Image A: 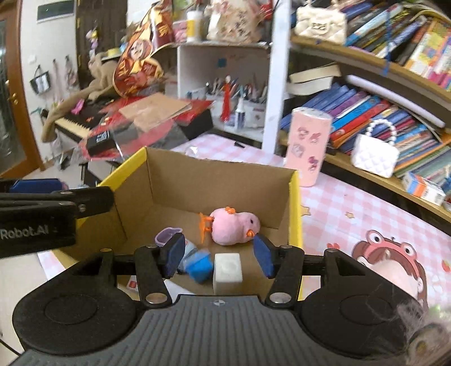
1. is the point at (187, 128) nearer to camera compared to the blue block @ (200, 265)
No
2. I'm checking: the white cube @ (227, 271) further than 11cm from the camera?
Yes
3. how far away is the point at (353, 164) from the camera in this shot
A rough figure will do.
About 46cm
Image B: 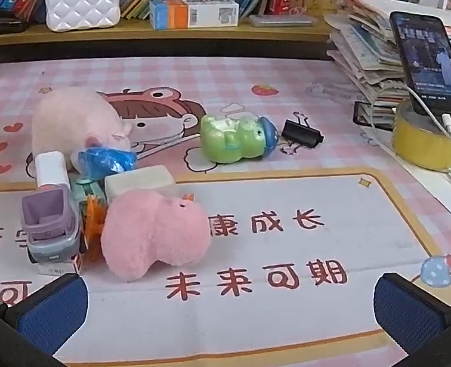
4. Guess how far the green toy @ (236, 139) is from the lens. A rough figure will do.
About 43cm
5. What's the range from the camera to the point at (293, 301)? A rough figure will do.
About 31cm
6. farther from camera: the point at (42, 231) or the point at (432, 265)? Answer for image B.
The point at (432, 265)
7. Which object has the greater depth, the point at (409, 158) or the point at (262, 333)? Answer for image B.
The point at (409, 158)
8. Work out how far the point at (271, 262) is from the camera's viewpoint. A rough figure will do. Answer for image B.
About 34cm
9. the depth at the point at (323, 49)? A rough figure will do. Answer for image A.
About 40cm
